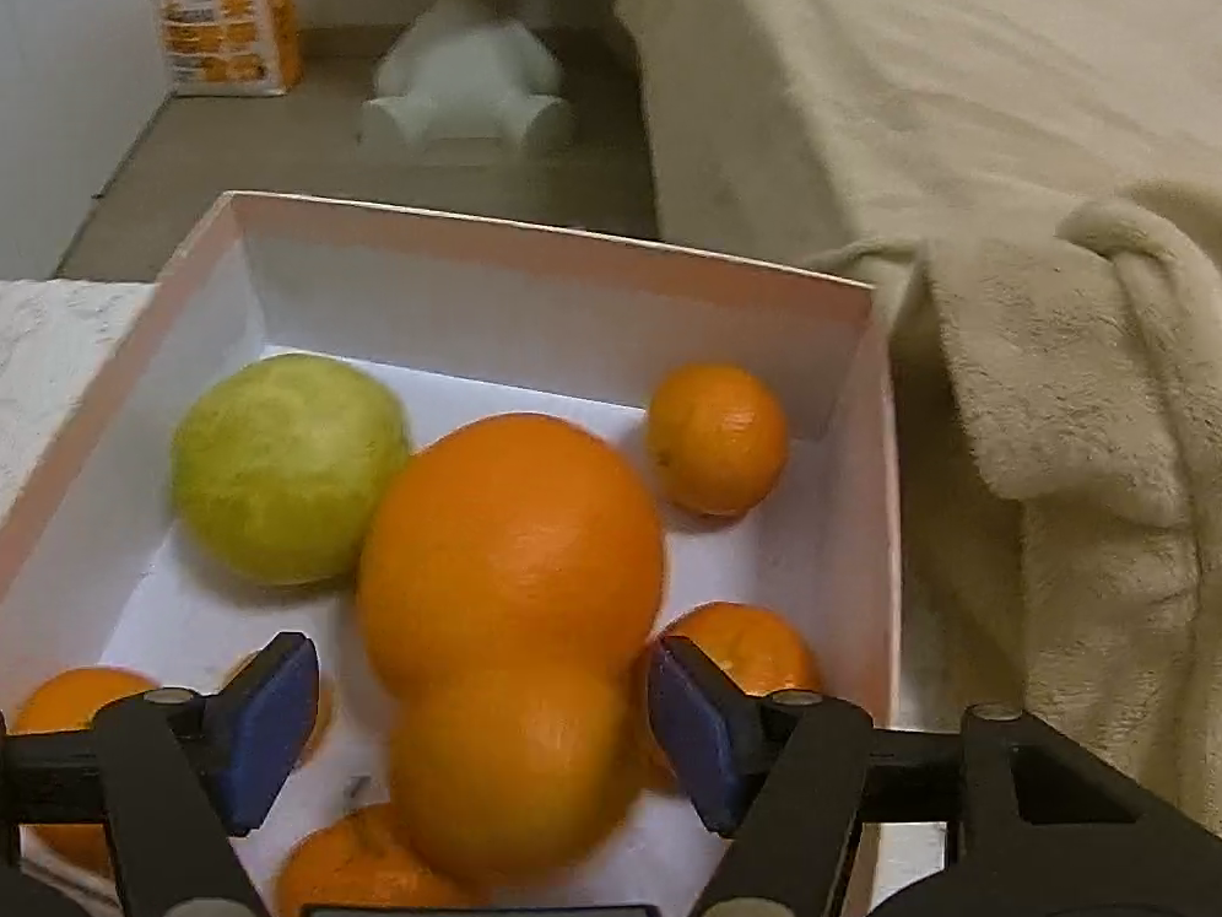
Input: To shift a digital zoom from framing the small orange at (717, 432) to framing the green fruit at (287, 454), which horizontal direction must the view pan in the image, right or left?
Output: left
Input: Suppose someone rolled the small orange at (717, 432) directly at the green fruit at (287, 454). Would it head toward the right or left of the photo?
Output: left
